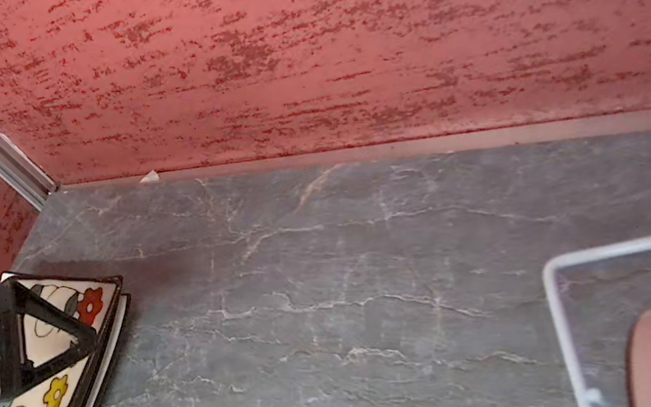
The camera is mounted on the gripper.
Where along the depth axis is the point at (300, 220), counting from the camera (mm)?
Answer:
Estimated at 506mm.
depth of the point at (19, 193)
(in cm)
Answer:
Looks like 73.6cm.
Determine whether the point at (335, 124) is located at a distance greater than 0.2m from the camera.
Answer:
Yes.
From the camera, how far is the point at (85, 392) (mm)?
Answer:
Depth: 446mm.
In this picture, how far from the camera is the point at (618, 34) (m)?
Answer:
Approximately 0.420m.
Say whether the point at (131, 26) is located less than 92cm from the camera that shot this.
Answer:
Yes.
